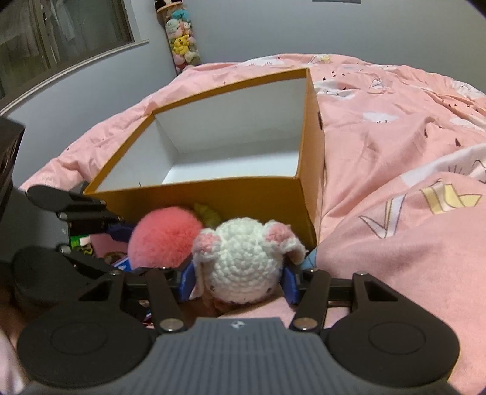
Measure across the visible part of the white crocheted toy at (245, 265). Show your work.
Physical span ≈ 4.8 cm
Edges: (231, 219), (257, 303)
Apparent span = √((257 - 231)² + (303 - 219)²) = 88 px
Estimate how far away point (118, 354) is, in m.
0.04
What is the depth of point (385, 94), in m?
0.57
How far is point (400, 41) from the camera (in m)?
1.21
